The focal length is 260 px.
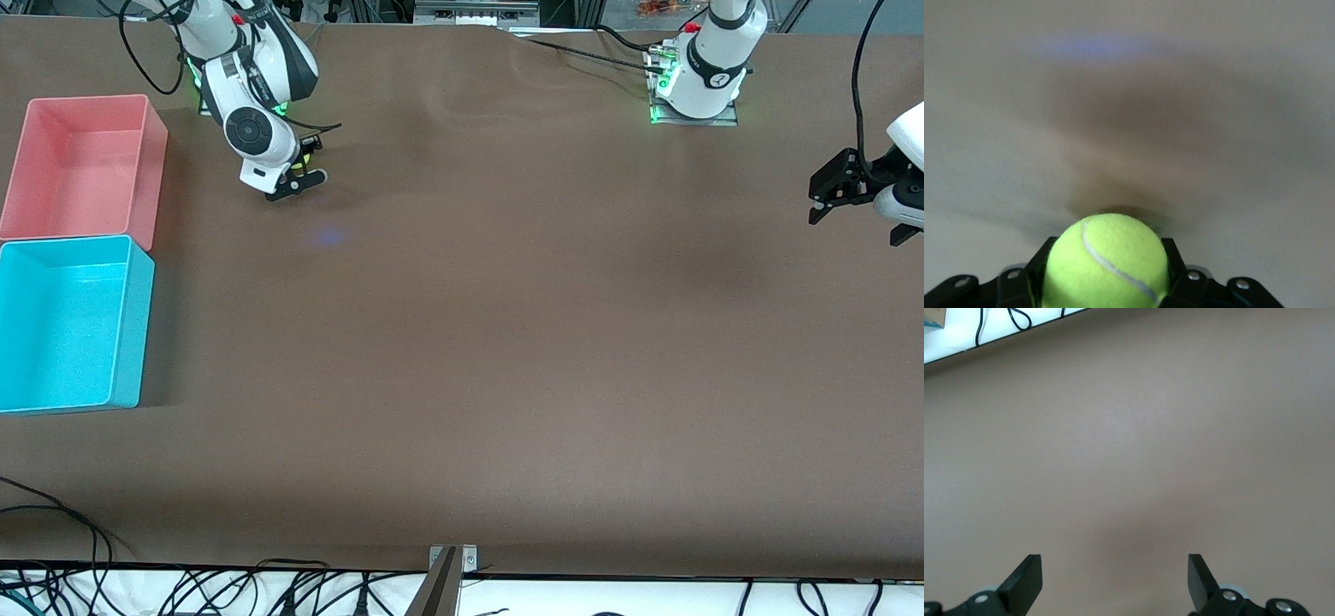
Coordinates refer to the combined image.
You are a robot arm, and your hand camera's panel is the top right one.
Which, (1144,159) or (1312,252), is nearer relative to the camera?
(1144,159)

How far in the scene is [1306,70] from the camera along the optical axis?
3.80 inches

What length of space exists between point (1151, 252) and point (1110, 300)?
1.15 inches

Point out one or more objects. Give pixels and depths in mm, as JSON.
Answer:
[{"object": "yellow-green tennis ball", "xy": [1107, 264], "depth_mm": 113}]

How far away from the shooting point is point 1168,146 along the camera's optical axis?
0.395ft

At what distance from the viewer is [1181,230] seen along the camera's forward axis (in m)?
0.153

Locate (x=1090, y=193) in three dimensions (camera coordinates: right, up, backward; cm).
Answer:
(-2.1, -2.2, -14.2)

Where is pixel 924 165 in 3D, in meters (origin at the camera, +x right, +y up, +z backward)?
(-0.112, -0.006, -0.139)

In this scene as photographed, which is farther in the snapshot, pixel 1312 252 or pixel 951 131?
pixel 1312 252

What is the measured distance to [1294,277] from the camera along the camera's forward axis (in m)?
0.171

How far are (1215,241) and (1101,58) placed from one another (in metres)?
0.125

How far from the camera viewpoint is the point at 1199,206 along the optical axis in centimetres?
14.1

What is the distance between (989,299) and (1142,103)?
10.2 centimetres

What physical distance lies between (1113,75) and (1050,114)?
0.113ft

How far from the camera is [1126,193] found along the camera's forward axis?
140 millimetres

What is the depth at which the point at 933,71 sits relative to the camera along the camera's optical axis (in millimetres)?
108

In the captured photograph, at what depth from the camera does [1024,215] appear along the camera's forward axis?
0.156 metres

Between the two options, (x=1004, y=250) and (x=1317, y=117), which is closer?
(x=1317, y=117)
